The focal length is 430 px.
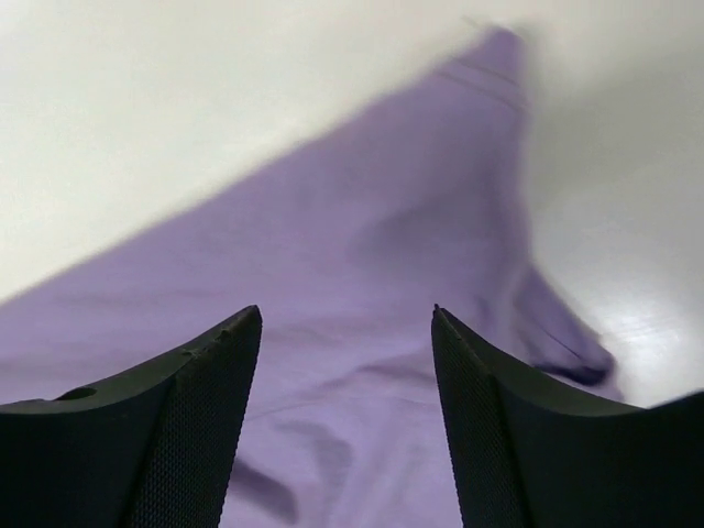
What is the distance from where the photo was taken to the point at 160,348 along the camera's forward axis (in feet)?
0.86

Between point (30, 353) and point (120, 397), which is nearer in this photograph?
point (120, 397)

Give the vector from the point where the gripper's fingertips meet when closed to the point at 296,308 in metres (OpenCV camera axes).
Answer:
(-0.029, 0.006, 0.080)

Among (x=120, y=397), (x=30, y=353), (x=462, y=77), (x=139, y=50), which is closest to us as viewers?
(x=120, y=397)

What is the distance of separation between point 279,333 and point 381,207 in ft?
0.30

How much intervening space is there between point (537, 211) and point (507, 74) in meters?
0.06

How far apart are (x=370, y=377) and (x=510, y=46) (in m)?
0.17

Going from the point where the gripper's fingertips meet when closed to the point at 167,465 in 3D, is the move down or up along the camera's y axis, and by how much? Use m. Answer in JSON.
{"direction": "down", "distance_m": 0.020}

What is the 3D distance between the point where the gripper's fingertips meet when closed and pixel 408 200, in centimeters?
7.1

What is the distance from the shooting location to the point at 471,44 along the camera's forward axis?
177 mm

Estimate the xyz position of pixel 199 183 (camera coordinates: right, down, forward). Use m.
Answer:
(-0.085, -0.041, 0.226)

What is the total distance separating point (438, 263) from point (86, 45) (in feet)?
0.70

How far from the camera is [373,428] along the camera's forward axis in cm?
23.7

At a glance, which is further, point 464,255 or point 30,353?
point 30,353

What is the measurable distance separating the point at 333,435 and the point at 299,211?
12.8 cm

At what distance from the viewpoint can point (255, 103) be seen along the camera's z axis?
207mm

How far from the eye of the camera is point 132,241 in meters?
0.25

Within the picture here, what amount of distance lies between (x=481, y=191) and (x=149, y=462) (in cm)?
16.0

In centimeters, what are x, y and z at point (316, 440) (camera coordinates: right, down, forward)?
(-2.6, 10.4, 24.9)

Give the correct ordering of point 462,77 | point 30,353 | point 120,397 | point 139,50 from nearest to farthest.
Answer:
point 120,397, point 462,77, point 139,50, point 30,353

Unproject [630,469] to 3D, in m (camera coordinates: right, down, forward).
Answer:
(0.029, 0.022, 0.045)

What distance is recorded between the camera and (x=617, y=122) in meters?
0.17

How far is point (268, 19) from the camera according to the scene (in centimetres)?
19.5

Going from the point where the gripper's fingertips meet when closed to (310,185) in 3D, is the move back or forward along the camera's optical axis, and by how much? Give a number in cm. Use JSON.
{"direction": "forward", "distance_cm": 5.9}

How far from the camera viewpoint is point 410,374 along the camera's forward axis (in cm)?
22.2

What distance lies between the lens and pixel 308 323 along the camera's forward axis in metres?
0.23
